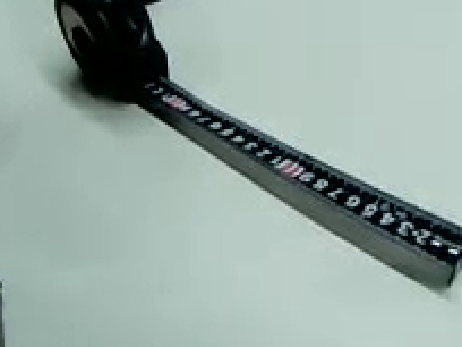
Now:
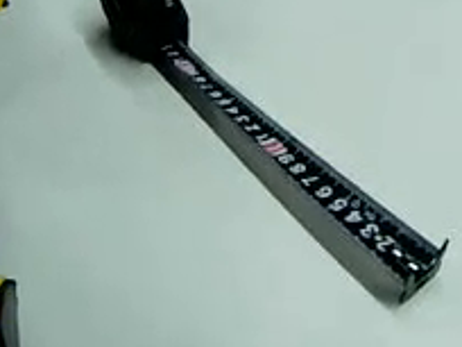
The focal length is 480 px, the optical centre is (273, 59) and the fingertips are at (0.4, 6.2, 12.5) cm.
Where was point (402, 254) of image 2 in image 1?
[441, 243]
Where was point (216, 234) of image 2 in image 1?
[237, 259]
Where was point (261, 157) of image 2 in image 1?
[281, 180]
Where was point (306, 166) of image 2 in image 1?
[328, 181]
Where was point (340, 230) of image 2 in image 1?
[378, 232]
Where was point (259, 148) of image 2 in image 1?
[276, 172]
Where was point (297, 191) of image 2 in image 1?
[326, 205]
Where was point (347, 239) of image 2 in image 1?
[386, 239]
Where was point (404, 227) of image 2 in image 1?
[436, 219]
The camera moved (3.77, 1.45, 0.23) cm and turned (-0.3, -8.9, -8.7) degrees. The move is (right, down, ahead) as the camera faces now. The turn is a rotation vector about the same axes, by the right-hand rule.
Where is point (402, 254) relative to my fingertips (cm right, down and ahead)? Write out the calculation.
In image 1: (441, 243)
Lens distortion: large, but it has little effect on this depth
Without the rotation = (441, 243) rotated by (0.3, 8.9, 8.7) degrees = (497, 283)
Disparity in x = 497 − 402 = 95 px
Pixels from centre = 497 − 273 = 224 px
Depth = (focal length × move right − pixels from centre × move ahead) ÷ disparity = (480 × 3.77 − 224 × 0.23) ÷ 95 = (1809.6 − 51.52) ÷ 95 = 1758.08 ÷ 95 = 18.5 cm
Right of the camera ≈ 5.4 cm
Down from the camera ≈ 8.2 cm
Offset = (right, down, depth) − fingertips = (5.4, 8.2, 18.5) − (0.4, 6.2, 12.5) = (5.0, 2.0, 6.0) cm
Between the fingers? no
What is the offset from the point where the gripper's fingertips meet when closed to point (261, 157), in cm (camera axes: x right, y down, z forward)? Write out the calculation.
In image 1: (281, 180)
Lens distortion: small
Without the rotation = (281, 180) rotated by (0.3, 8.9, 8.7) degrees = (337, 184)
Disparity in x = 337 − 261 = 76 px
Pixels from centre = 337 − 273 = 64 px
Depth = (focal length × move right − pixels from centre × move ahead) ÷ disparity = (480 × 3.77 − 64 × 0.23) ÷ 76 = (1809.6 − 14.72) ÷ 76 = 1794.88 ÷ 76 = 23.6 cm
Right of the camera = (x − centre x) × depth ÷ focal length = (261 − 273) × 23.6 ÷ 480 = -0.6 cm
Down from the camera = (y − centre y) × depth ÷ focal length = (157 − 59) × 23.6 ÷ 480 = 4.8 cm
Offset = (right, down, depth) − fingertips = (-0.6, 4.8, 23.6) − (0.4, 6.2, 12.5) = (-1.0, -1.4, 11.1) cm
Between the fingers? no
